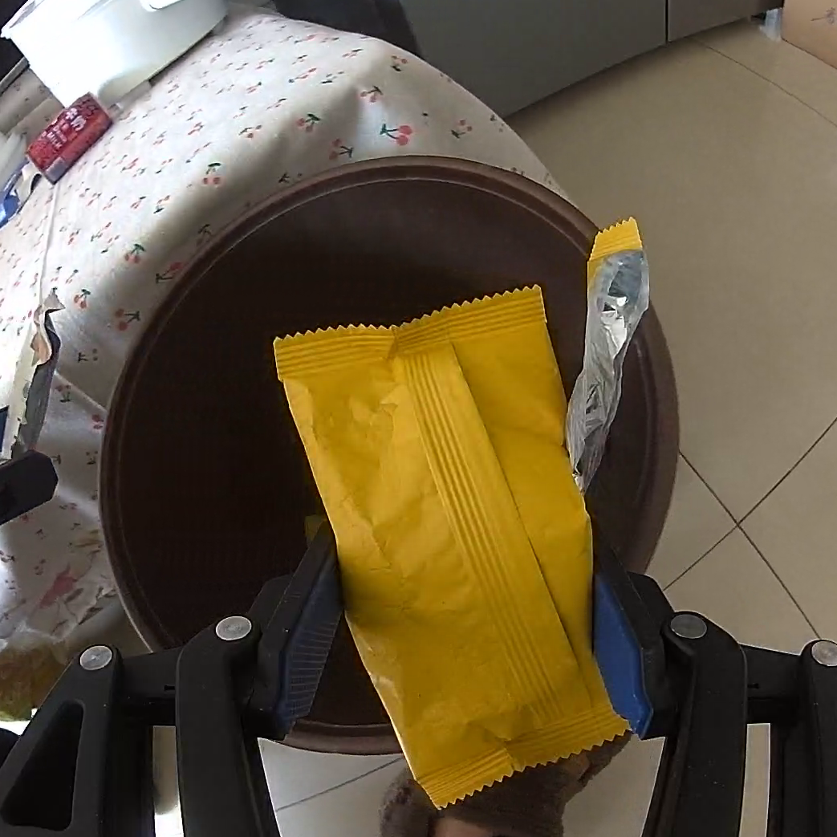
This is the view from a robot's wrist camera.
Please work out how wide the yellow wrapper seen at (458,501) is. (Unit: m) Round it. Maybe 0.05 meters.
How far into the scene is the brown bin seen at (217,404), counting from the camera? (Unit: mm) It's about 271 millimeters away.
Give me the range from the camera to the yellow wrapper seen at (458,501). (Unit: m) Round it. 0.10 meters.
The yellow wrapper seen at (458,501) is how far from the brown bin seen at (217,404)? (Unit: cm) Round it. 23 centimeters or so.
